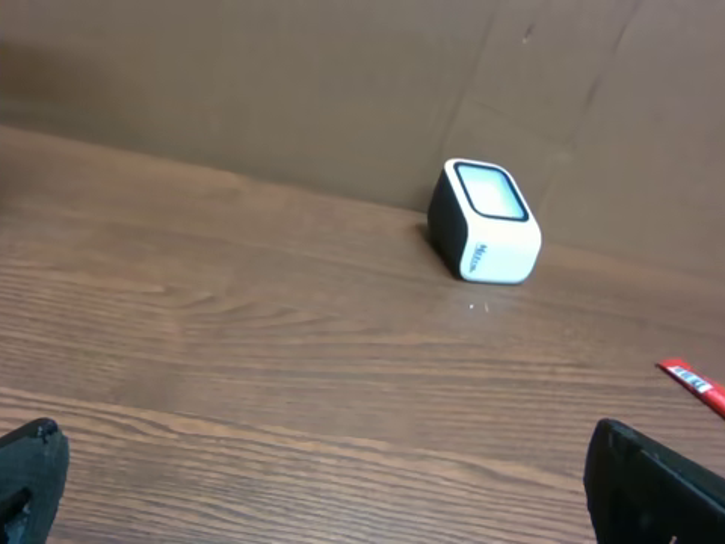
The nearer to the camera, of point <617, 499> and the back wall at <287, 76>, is point <617, 499>.
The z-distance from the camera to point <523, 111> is 59 centimetres.
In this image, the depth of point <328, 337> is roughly 37 centimetres.
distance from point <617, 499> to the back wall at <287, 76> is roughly 54 centimetres
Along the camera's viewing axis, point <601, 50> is 56 centimetres out.
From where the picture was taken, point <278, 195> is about 56 centimetres away.
